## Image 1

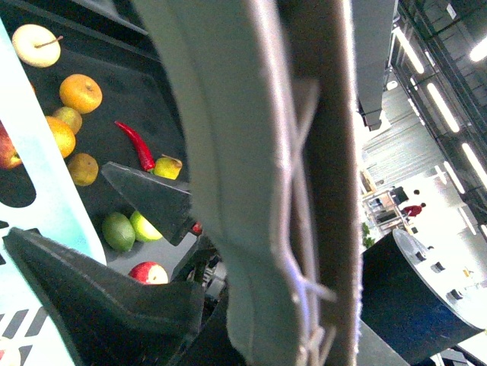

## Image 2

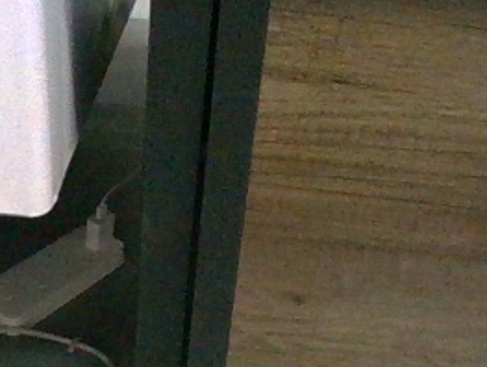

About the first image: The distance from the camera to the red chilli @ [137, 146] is seventy-two centimetres.
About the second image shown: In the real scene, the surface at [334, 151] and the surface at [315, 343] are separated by seventeen centimetres, point to point.
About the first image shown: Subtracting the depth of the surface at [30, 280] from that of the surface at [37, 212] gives nine centimetres.
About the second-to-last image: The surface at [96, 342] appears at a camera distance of ten centimetres.
